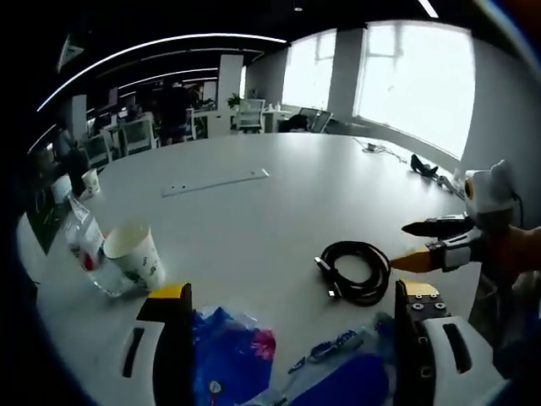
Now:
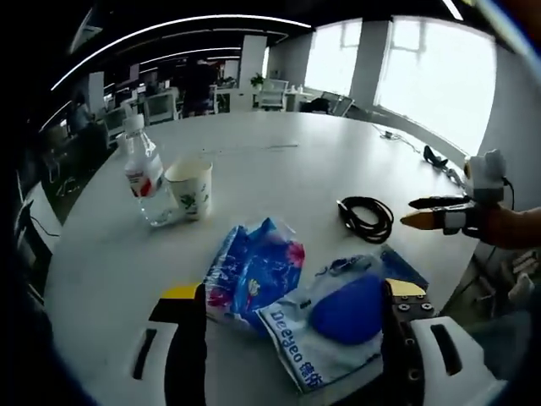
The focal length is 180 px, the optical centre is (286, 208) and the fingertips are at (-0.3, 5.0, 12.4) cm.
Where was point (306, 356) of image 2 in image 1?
out of view
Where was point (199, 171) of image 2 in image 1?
[136, 243]
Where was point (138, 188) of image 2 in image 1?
[82, 262]
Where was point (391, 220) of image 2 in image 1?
[388, 269]
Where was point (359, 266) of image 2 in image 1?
[348, 347]
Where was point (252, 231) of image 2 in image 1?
[207, 316]
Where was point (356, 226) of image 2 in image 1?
[341, 289]
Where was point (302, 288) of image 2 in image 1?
[273, 389]
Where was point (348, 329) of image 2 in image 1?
out of view
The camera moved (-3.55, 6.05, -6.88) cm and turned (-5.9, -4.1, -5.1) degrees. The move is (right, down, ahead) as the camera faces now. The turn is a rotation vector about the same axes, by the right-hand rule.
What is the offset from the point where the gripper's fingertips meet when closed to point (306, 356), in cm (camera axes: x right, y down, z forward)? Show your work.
Match in image 1: out of view, so can't triangulate
Estimated depth ≈ 12.8 cm
Right of the camera ≈ 1.9 cm
Down from the camera ≈ 14.1 cm
Offset = (right, down, depth) − fingertips = (1.9, 14.1, 12.8) − (-0.3, 5.0, 12.4) = (2.2, 9.1, 0.4) cm
Between the fingers? no
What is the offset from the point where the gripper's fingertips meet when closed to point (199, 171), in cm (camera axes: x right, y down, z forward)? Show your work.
Match in image 1: (136, 243)
Lens distortion: too large to triangulate
Estimated depth ≈ 25.9 cm
Right of the camera ≈ -14.0 cm
Down from the camera ≈ -6.0 cm
Offset = (right, down, depth) − fingertips = (-14.0, -6.0, 25.9) − (-0.3, 5.0, 12.4) = (-13.7, -11.0, 13.5) cm
Between the fingers? no
